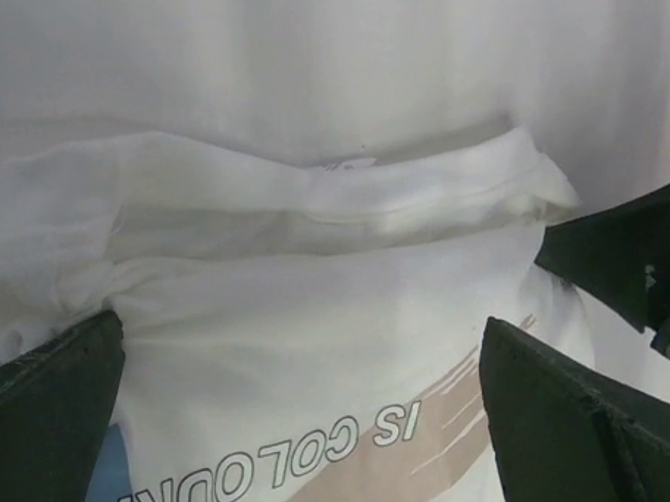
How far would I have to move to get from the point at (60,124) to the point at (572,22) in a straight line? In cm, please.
21.0 cm
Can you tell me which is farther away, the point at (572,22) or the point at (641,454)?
the point at (572,22)
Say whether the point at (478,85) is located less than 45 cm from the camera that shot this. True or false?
true
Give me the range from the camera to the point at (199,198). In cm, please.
15.1 cm
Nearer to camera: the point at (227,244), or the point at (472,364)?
the point at (227,244)
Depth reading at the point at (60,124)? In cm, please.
13.4 cm
